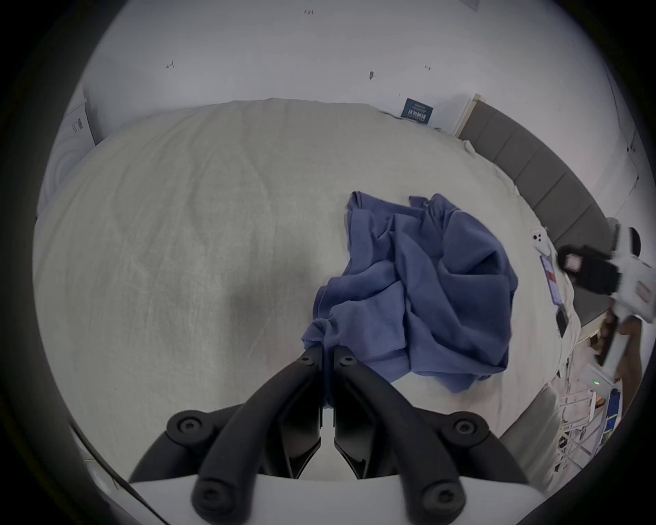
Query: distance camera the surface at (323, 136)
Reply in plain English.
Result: The depth at the surface at (323, 136) is 39.5 cm.
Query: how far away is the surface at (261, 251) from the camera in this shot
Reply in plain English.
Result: The distance from the camera to the surface at (261, 251) is 20.9 cm.
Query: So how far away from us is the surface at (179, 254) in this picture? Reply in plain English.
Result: Judging by eye, the surface at (179, 254) is 18.5 cm from the camera.
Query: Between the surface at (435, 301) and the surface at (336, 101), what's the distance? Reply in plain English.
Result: The vector from the surface at (435, 301) to the surface at (336, 101) has a length of 98.7 cm.
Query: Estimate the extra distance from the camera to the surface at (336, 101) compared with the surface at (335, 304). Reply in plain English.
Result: The surface at (336, 101) is more remote from the camera than the surface at (335, 304) by 53.6 cm.
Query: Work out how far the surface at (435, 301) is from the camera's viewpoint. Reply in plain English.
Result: The surface at (435, 301) is at a depth of 18.0 cm.
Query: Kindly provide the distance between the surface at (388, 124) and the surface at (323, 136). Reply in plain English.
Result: Between the surface at (388, 124) and the surface at (323, 136), the distance is 35.9 cm.
